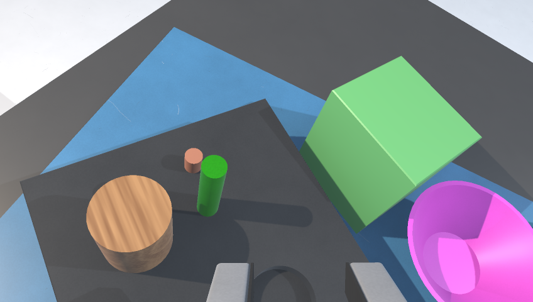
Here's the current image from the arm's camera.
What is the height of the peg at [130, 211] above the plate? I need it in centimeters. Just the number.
4
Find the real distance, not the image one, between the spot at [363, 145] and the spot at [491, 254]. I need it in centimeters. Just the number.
13
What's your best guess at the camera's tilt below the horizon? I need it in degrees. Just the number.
58
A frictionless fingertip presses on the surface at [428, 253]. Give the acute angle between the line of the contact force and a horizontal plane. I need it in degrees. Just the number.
90
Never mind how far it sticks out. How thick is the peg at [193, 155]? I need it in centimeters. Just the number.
1
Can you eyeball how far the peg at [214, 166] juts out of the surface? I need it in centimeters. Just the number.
5
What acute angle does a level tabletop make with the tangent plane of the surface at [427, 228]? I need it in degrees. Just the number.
49
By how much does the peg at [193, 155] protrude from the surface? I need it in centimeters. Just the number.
1
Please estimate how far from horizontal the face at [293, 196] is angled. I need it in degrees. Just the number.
0
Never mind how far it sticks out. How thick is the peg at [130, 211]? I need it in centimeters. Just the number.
3
